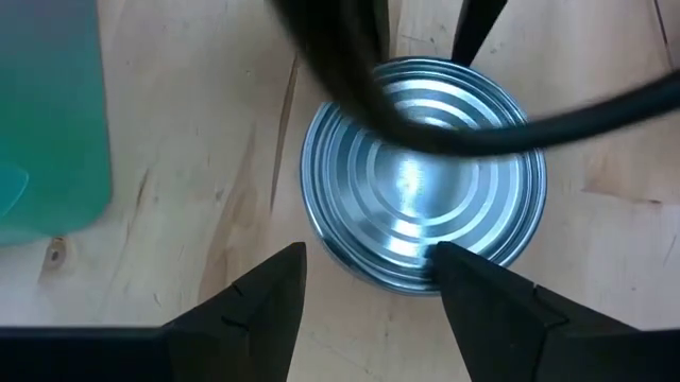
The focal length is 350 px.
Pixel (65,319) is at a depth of 135 mm.
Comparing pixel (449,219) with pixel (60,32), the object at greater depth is pixel (60,32).
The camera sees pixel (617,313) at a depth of 139 mm.
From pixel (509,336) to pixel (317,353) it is 85 mm.
